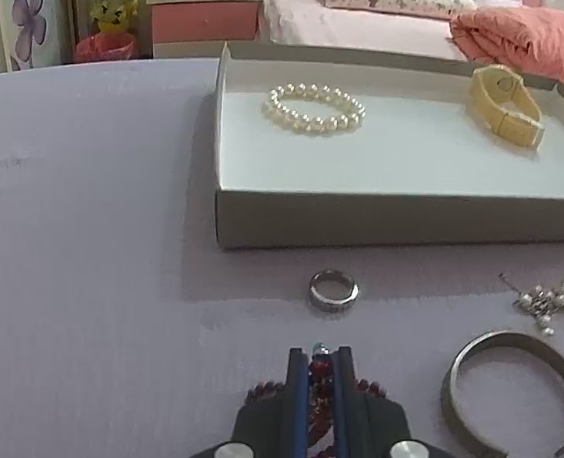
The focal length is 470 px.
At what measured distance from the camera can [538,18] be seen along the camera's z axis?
46.54 inches

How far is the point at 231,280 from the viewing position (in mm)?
216

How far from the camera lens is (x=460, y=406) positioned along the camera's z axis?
0.557ft

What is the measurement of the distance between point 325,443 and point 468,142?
260 millimetres

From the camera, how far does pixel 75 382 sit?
0.553ft

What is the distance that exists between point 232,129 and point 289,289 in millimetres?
146

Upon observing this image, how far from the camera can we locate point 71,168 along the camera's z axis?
277 mm

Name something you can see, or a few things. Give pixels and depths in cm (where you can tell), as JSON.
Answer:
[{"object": "dark red bead string", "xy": [319, 392]}, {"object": "tray", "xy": [444, 215], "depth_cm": 22.7}]

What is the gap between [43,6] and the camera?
5.114 ft

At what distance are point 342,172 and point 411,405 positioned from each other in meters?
0.157

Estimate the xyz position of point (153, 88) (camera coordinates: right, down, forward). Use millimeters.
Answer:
(-107, -116, 370)

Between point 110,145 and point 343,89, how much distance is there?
7.53 inches

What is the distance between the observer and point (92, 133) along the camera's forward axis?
0.312 metres

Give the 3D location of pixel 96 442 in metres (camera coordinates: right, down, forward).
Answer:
(-0.069, 0.077, 0.151)

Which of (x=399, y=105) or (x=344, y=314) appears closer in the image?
(x=344, y=314)

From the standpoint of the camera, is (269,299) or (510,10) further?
(510,10)

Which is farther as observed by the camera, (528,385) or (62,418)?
(528,385)

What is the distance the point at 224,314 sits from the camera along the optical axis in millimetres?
201
